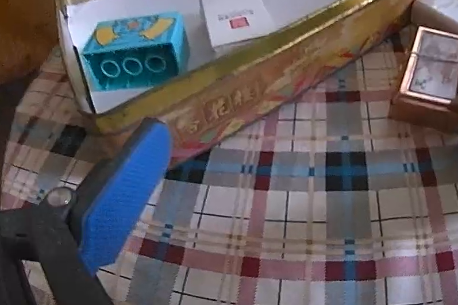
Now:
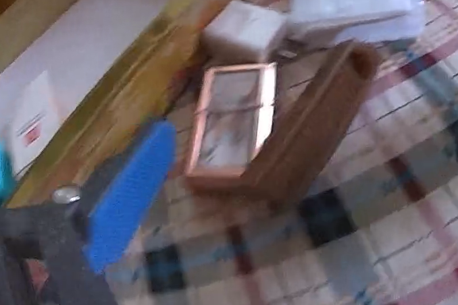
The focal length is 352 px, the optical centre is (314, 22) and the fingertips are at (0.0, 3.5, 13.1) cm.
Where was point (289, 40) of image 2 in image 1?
out of view
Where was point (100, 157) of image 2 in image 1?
[312, 61]
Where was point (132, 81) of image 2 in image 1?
[361, 12]
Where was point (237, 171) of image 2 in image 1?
[446, 100]
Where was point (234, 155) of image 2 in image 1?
[443, 90]
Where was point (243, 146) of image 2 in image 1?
[451, 85]
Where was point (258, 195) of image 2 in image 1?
[449, 128]
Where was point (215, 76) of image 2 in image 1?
[424, 33]
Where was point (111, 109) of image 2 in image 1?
[342, 25]
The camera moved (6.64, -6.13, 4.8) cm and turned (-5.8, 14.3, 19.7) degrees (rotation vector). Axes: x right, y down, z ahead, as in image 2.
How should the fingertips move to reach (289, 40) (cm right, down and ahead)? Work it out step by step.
Match in image 1: out of view, so can't triangulate
Depth by eye: about 20.8 cm
Right of the camera = (x - centre x) * depth / focal length = (289 - 314) * 20.8 / 352 = -1.5 cm
Down from the camera = (y - centre y) * depth / focal length = (40 - 22) * 20.8 / 352 = 1.1 cm
Offset = (right, down, depth) - fingertips = (-1.5, 1.1, 20.8) - (0.0, 3.5, 13.1) = (-1.5, -2.4, 7.7) cm
Would closing now pinch that exact spot? no
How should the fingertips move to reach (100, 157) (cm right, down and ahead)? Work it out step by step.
Match in image 1: (312, 61)
Lens distortion: too large to triangulate
Depth by eye: about 15.0 cm
Right of the camera: about -11.2 cm
Down from the camera: about 7.1 cm
Offset = (right, down, depth) - fingertips = (-11.2, 7.1, 15.0) - (0.0, 3.5, 13.1) = (-11.2, 3.6, 1.9) cm
Would closing now pinch that exact spot? no
